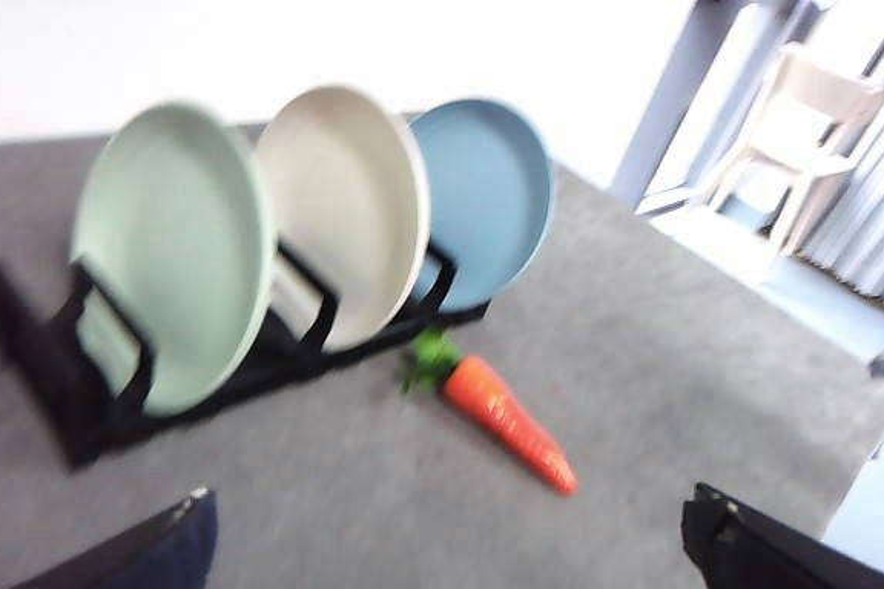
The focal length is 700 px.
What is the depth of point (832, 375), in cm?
83.0
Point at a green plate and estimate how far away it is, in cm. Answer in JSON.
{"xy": [172, 221], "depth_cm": 50.0}
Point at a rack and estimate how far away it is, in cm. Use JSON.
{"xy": [94, 422], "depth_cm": 45.2}
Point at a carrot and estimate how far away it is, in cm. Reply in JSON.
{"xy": [468, 382], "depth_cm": 55.7}
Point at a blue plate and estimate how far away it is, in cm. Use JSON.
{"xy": [490, 169], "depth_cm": 67.9}
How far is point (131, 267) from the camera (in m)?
0.518
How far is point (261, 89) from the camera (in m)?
0.878
